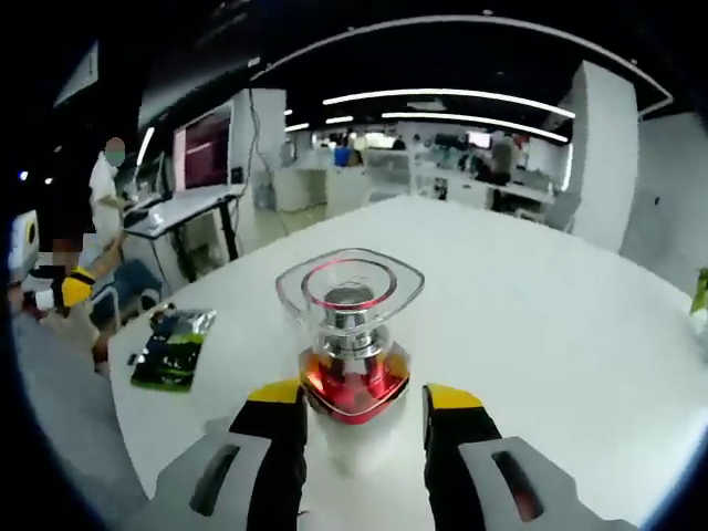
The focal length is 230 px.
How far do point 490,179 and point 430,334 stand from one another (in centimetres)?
231.7

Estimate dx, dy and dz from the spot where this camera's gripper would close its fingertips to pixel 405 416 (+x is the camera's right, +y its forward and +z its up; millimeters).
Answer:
(23, 57, -72)

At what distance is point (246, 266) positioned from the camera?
0.437m

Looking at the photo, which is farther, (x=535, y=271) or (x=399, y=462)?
(x=535, y=271)

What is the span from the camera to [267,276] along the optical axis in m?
0.402

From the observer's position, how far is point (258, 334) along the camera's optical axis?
10.73 inches

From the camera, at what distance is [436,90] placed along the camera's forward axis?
11.499 ft

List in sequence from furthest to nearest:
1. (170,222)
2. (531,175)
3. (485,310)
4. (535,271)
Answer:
(531,175)
(535,271)
(170,222)
(485,310)

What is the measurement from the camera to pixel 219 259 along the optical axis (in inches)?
69.75

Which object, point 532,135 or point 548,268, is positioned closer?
point 548,268

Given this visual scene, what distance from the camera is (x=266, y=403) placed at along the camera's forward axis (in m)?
0.081

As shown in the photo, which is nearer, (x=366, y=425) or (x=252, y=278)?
(x=366, y=425)

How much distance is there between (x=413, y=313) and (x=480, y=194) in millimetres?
2120

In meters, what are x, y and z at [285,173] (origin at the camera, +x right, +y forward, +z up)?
(-1.290, 3.290, 1.629)

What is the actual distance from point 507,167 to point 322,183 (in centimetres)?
313.6

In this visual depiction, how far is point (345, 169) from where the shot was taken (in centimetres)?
258.3

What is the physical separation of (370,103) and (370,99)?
0.110m

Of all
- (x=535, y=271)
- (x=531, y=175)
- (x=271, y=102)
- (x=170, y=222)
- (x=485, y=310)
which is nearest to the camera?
(x=485, y=310)

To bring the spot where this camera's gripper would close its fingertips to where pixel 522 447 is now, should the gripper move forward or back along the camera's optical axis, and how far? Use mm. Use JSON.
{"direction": "back", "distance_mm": 82}

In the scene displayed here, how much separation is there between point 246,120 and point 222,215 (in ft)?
12.825

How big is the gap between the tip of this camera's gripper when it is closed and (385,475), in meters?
0.101

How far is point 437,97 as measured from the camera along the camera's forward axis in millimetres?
3729

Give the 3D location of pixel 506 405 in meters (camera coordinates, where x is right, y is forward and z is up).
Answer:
(0.139, 0.180, -0.130)

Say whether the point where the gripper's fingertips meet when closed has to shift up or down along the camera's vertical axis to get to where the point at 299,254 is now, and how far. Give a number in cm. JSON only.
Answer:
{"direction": "up", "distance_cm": 10.0}

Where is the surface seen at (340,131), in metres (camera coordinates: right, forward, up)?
(-0.596, 4.349, 3.139)

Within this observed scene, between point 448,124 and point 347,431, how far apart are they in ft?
17.553

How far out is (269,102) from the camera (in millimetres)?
3249
